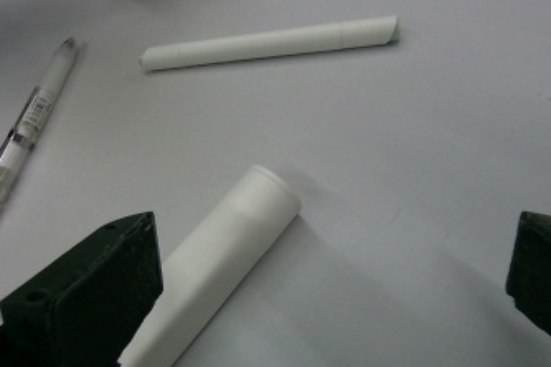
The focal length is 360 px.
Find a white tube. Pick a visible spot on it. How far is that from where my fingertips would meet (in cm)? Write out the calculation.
Where the fingertips would meet: at (328, 219), depth: about 11.2 cm
White tube: at (367, 32), depth: about 17.4 cm
Ahead = object depth - fingertip depth = 17.4 - 11.2 = 6.2 cm
Right of the fingertips: about 2.4 cm
Down from the fingertips: about -8.7 cm
Total distance = sqrt(ahead^2 + right^2 + down^2) = sqrt(6.2^2 + 2.4^2 + (-8.7)^2) = 10.9 cm
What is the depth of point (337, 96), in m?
0.17
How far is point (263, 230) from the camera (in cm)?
12.0
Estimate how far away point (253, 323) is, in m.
0.12
